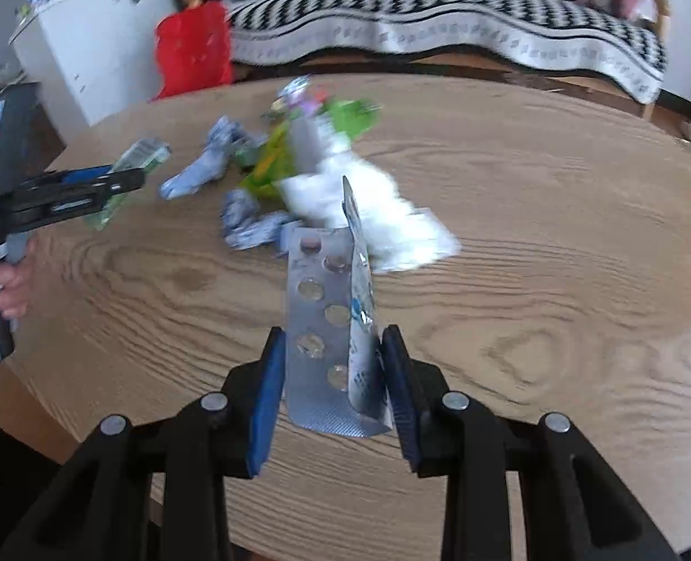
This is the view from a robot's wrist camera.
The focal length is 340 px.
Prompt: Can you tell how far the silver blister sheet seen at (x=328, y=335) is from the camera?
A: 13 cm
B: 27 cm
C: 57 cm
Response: A

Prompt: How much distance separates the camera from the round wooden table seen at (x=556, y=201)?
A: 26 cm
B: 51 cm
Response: A

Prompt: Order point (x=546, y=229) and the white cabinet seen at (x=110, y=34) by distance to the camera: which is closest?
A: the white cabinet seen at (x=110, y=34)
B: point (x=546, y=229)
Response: B

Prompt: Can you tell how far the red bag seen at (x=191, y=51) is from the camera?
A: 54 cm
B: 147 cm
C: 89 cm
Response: C

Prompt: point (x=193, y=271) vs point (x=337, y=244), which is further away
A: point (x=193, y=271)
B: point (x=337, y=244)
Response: A

